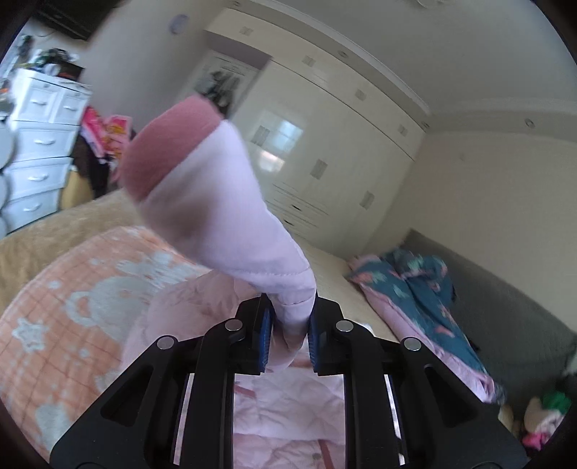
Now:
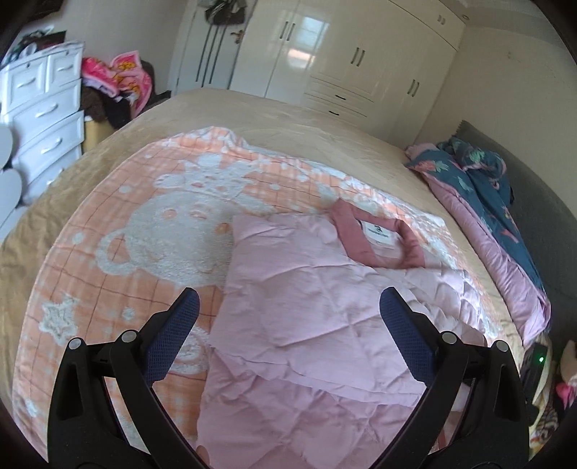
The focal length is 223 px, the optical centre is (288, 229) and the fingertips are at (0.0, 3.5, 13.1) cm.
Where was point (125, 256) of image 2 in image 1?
[87, 313]
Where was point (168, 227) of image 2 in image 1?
[121, 303]
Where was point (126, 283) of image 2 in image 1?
[85, 332]
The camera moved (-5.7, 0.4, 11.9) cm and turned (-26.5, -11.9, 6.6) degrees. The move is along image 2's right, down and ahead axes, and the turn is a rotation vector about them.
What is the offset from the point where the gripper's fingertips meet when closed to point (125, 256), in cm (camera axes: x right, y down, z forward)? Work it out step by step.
In image 1: (87, 313)
Lens distortion: too large to triangulate
Depth by eye ~ 24.0 cm
Right of the camera ~ -22.0 cm
Down from the camera ~ 3.6 cm
From the fingertips = (right, down, depth) - fingertips = (-22.0, 3.6, 24.0) - (0.0, 3.5, 13.1) = (-22.0, 0.1, 10.9) cm
Would closing now pinch that exact spot? no
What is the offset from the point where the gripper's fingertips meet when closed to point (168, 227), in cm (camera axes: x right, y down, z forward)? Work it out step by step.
In image 1: (121, 303)
Lens distortion: too large to triangulate
Depth by eye ~ 30.3 cm
Right of the camera ~ -18.2 cm
Down from the camera ~ -0.4 cm
From the fingertips = (right, down, depth) - fingertips = (-18.2, -0.4, 30.3) - (0.0, 3.5, 13.1) = (-18.2, -3.9, 17.2) cm
Would closing now pinch that exact spot? no
